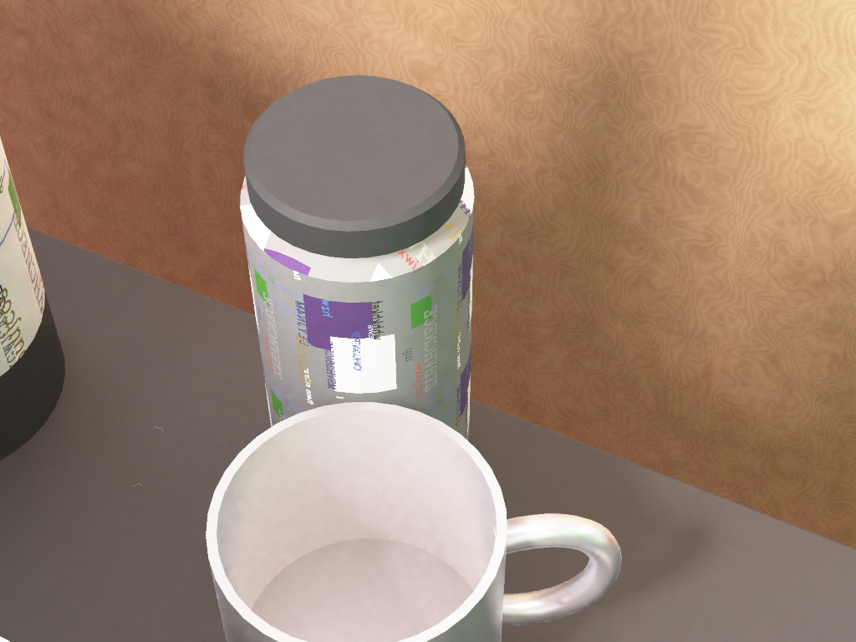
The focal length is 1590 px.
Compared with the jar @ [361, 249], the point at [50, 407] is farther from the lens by 14.0 centimeters.
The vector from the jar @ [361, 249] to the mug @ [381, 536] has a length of 13.7 centimeters.
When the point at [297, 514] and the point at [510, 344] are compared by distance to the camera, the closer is the point at [297, 514].
